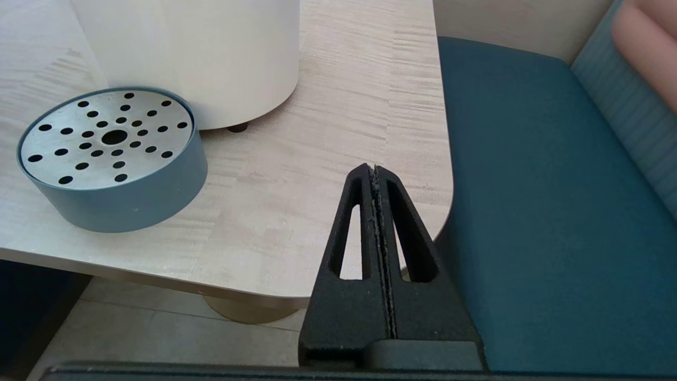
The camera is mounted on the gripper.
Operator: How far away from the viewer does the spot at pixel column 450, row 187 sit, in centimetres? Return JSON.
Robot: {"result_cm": 32}
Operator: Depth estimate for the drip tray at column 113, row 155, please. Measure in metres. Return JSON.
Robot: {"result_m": 0.25}
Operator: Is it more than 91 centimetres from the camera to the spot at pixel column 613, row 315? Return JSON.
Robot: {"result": false}
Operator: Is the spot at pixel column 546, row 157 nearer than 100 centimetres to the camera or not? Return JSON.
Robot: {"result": true}
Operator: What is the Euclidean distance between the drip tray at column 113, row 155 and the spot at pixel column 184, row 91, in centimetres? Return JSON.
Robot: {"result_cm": 8}
